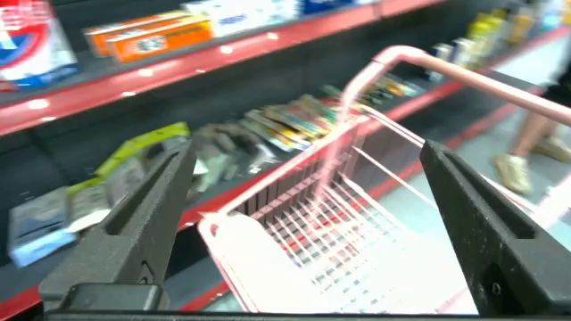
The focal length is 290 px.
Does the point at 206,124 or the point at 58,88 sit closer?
the point at 58,88

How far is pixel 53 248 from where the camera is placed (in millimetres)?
741

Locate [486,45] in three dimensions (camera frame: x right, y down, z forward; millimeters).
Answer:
(955, -544, 1360)

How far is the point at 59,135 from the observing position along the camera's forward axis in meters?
0.819

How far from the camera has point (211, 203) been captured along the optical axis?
2.785ft

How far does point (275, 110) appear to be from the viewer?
3.611ft

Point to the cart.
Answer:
(419,61)

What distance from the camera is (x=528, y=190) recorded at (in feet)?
4.980

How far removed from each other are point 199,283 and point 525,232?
1143mm

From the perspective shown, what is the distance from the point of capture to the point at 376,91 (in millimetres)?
1197

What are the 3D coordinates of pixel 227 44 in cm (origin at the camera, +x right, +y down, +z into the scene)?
(-11.7, -24.3, 60.5)

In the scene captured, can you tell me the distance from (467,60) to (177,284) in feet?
5.059

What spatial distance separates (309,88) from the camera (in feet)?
4.018

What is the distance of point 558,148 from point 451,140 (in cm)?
62.6

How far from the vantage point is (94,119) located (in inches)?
33.29

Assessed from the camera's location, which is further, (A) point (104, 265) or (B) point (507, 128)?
(B) point (507, 128)

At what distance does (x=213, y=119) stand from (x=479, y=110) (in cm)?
153.8

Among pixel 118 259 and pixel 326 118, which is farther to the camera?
pixel 326 118
